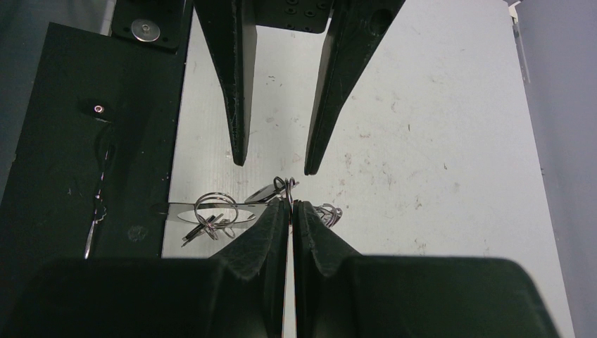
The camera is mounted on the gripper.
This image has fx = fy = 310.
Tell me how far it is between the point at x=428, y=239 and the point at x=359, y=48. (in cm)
41.0 cm
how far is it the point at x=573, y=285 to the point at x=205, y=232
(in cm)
69.4 cm
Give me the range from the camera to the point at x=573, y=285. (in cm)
57.9 cm
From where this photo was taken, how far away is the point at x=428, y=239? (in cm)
45.5 cm
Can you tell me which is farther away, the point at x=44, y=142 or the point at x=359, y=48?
The point at x=44, y=142
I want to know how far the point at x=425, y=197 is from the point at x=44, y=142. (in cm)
48.2 cm
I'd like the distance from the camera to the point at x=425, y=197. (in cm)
47.2 cm
